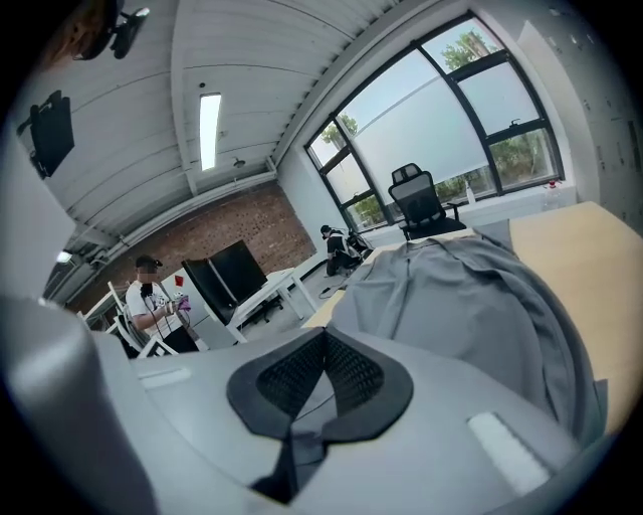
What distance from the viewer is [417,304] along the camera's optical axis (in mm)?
318

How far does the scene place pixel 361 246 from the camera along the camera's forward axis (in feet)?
7.370

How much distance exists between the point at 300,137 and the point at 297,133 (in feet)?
0.313

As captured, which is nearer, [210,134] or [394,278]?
[394,278]

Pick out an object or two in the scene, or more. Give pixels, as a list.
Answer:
- person (151, 298)
- cloth (472, 302)

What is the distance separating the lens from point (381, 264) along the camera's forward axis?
0.558 metres

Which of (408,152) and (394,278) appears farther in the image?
(408,152)

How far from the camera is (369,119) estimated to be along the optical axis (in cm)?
174.3

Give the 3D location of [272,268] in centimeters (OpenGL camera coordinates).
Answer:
(-117.6, -31.9, -316.2)

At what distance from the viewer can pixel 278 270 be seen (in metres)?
3.235

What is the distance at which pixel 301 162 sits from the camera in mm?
2646

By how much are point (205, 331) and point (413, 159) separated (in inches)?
154.36

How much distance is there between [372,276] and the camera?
536mm

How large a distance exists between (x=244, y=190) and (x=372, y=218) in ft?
9.027

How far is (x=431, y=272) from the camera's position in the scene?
36.2 centimetres

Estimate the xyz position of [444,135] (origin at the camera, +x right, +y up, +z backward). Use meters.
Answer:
(1.405, 1.413, -1.256)

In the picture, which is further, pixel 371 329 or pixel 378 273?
pixel 378 273

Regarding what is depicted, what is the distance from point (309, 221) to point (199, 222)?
7.634 feet
